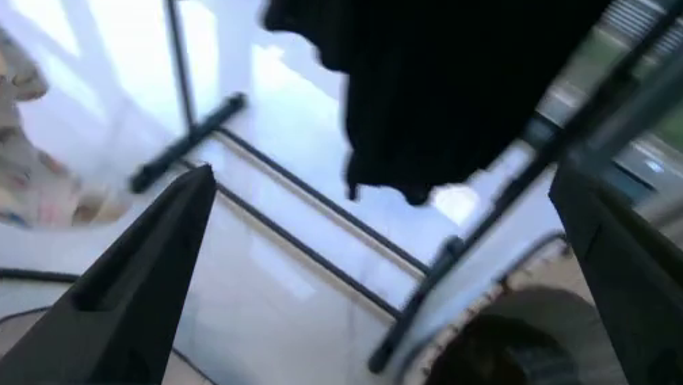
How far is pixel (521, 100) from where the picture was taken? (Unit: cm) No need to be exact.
61
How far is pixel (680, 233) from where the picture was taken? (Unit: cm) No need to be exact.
117
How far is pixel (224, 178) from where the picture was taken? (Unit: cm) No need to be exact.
118
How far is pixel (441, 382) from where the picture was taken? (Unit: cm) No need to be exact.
100
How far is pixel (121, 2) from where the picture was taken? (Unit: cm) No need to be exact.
145
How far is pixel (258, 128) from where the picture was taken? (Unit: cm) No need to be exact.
129
